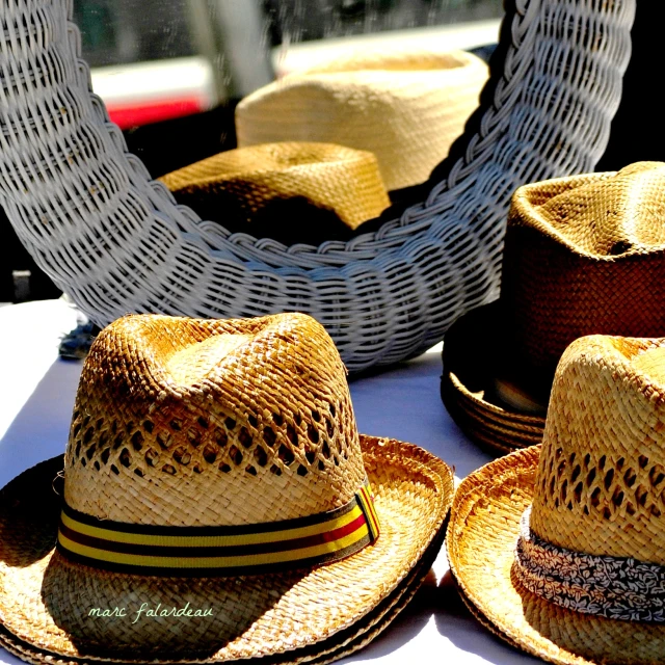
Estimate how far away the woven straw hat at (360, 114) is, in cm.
187.5
